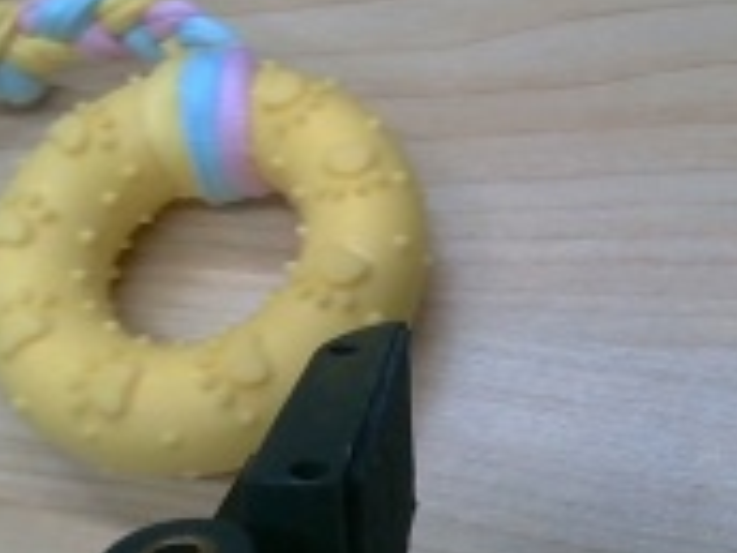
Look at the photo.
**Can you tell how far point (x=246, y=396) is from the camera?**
0.127 meters.

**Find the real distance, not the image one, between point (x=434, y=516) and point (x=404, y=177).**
0.050 meters.

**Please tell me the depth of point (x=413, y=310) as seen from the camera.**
0.138 meters.

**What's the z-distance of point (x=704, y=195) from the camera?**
0.151 meters.

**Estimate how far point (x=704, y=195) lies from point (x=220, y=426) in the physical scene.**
0.086 meters.

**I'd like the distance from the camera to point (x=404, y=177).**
0.142 meters.

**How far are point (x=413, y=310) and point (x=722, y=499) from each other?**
0.052 meters.

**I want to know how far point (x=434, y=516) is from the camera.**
0.132 meters.

